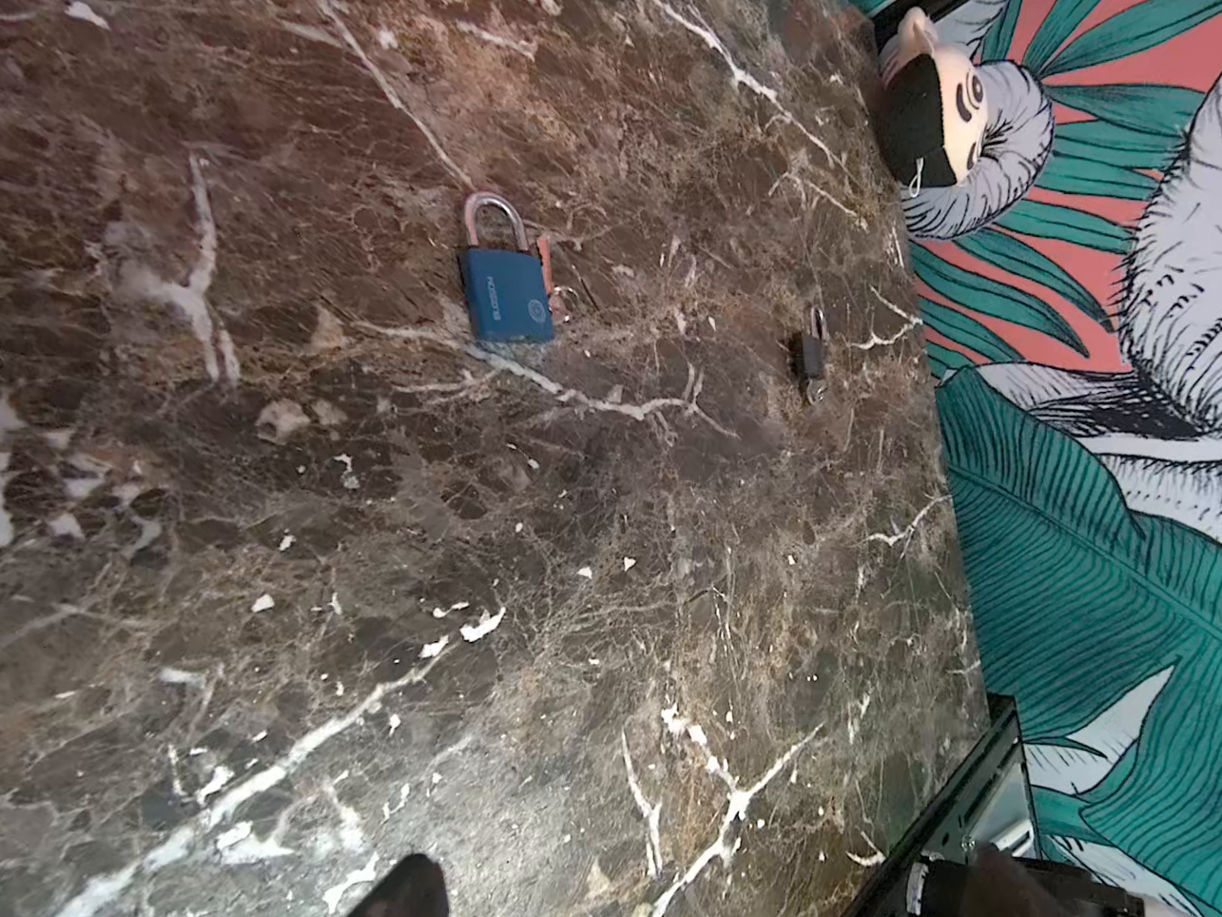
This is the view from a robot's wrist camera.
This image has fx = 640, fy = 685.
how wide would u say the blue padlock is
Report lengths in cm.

3.6

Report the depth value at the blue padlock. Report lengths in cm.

27.9

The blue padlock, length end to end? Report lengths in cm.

6.7

